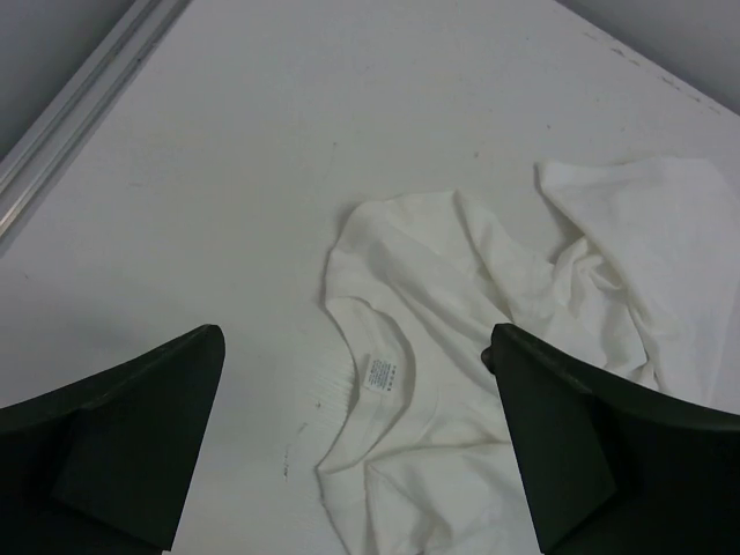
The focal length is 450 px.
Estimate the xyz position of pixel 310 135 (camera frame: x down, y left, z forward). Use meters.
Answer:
(-0.136, 0.058, 0.414)

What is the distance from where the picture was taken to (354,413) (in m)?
0.366

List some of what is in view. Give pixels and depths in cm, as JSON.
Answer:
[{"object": "rail", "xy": [82, 104], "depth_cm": 38.3}]

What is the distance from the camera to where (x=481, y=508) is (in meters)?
0.373

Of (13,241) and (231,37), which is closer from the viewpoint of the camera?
(13,241)

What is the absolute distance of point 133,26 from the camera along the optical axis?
0.412 meters

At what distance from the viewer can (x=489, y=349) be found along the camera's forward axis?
0.398 m

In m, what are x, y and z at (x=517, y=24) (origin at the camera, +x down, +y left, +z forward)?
(-0.293, -0.163, 0.506)

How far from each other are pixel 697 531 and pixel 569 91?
536 mm

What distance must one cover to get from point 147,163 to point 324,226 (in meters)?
0.156

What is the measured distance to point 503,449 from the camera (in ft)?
1.222

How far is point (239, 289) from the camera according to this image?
36.9 cm

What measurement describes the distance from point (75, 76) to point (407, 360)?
1.263ft

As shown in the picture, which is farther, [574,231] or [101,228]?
[574,231]

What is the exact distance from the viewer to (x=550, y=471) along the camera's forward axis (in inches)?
4.05

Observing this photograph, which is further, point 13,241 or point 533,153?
point 533,153

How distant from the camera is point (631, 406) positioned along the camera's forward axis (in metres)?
0.077

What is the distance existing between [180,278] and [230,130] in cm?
13.9
